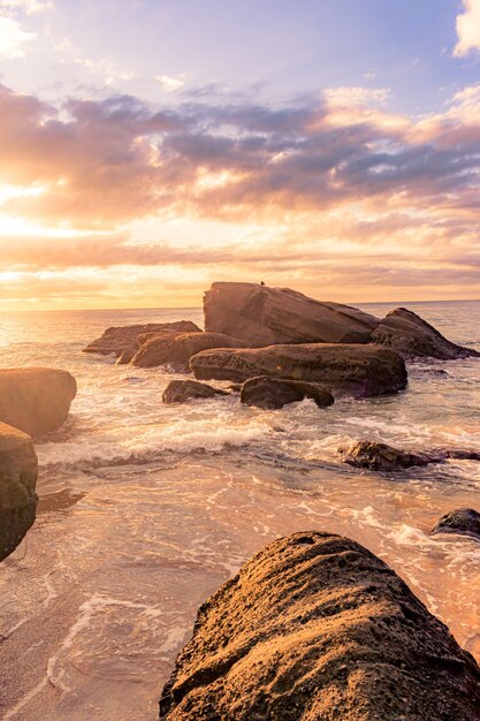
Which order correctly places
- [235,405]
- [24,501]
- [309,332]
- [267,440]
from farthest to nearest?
[309,332] → [235,405] → [267,440] → [24,501]

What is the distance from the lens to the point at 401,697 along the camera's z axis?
2.85 metres

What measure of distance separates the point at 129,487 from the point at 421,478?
21.6 ft

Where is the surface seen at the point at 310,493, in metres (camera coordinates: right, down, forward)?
(1.46, 2.76, 10.44)

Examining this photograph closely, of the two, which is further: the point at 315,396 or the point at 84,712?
the point at 315,396

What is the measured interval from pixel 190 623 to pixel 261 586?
193cm

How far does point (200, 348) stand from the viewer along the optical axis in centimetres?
3278

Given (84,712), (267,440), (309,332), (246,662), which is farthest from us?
(309,332)

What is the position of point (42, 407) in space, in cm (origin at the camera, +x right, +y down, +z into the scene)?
(-616, 145, 1563)

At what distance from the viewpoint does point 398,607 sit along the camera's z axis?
370 centimetres

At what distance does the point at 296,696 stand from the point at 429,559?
5339 millimetres

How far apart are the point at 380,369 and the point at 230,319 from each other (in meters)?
14.6

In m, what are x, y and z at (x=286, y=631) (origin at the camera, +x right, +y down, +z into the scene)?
(0.34, 1.97, 3.65)

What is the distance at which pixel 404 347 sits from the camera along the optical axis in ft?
113

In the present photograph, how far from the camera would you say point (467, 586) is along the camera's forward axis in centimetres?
678

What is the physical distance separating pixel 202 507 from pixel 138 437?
605 cm

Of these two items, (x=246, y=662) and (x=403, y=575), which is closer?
(x=246, y=662)

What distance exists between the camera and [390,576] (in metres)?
4.20

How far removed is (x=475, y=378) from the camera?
88.6 ft

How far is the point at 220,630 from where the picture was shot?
4246 millimetres

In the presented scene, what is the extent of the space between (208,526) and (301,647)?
544 centimetres

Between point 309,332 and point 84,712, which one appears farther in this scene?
point 309,332

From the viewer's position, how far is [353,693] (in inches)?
112
